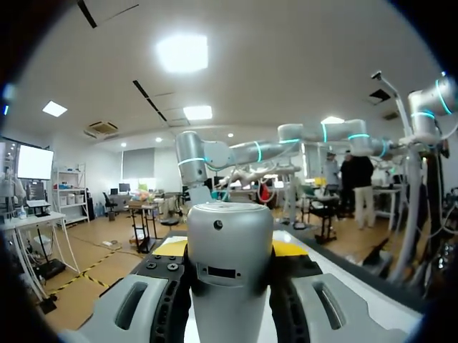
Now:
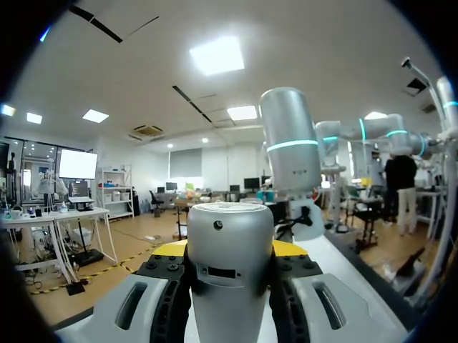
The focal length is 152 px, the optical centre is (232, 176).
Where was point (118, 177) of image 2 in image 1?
[72, 178]
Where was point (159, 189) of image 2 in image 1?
[112, 190]
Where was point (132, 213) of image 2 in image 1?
[87, 217]
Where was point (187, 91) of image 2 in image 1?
[147, 87]
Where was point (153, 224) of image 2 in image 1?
[109, 229]
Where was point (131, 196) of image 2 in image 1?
[85, 198]
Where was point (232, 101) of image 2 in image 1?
[189, 100]
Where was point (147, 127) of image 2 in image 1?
[103, 124]
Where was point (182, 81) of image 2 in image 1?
[145, 76]
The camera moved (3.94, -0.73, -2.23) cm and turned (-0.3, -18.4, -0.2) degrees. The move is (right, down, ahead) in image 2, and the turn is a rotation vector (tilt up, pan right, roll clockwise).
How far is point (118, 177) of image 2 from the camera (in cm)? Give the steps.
Same point in image 1: (72, 178)
Lens distortion: too large to triangulate
Depth ≈ 389.5 cm
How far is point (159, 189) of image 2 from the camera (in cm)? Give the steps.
Same point in image 1: (112, 190)
Lens distortion: too large to triangulate
Depth ≈ 569.2 cm
